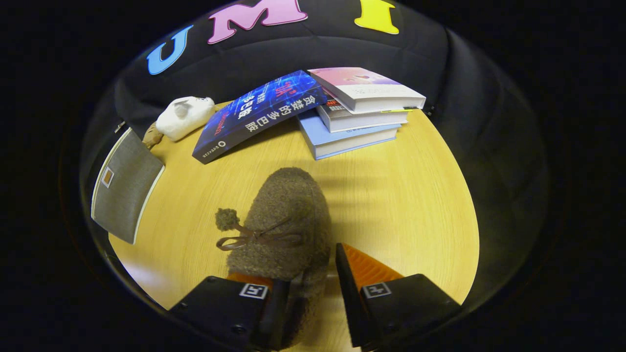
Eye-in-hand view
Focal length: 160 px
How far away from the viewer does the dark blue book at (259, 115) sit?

about 22.9 centimeters

